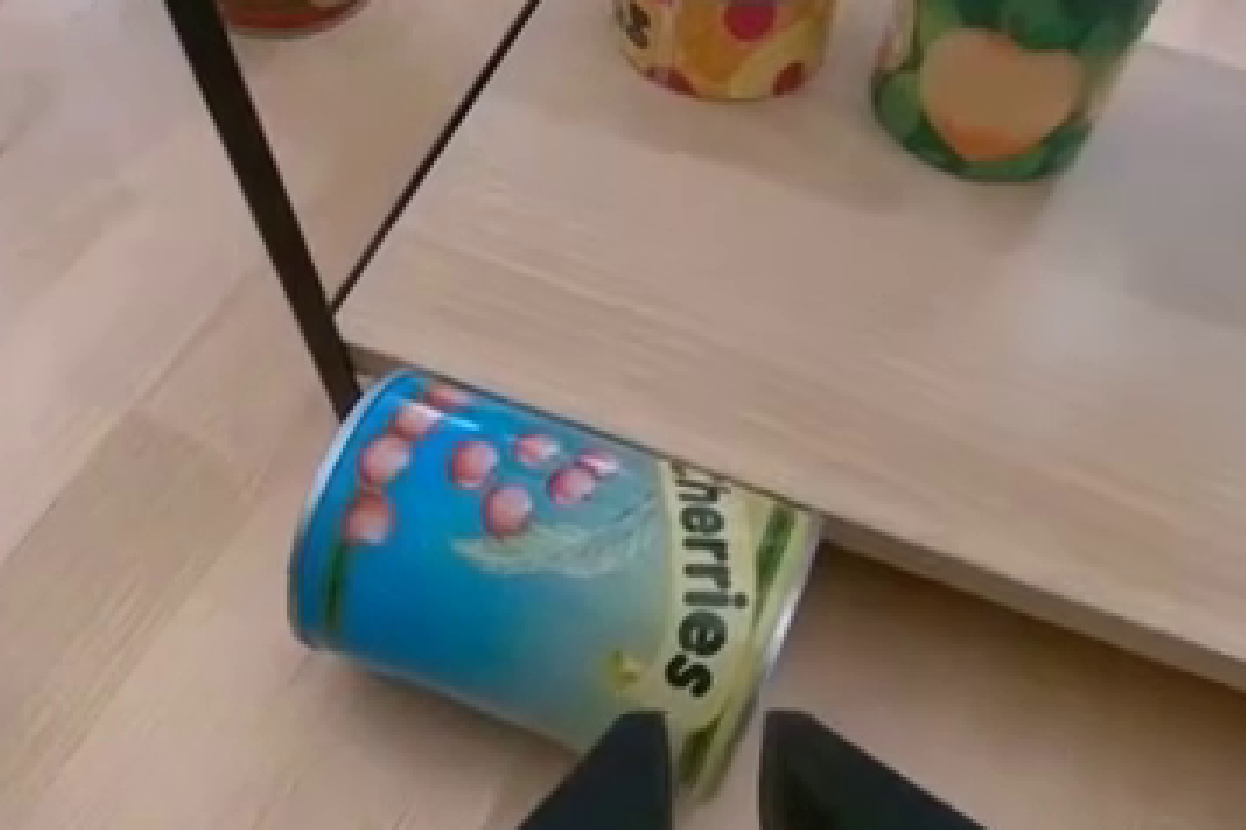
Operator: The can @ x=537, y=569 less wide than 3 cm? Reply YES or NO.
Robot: NO
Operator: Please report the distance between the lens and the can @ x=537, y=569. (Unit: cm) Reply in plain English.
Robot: I'd estimate 22.4 cm.
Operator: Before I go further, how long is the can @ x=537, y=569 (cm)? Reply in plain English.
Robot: I'd put the can @ x=537, y=569 at 9.7 cm.
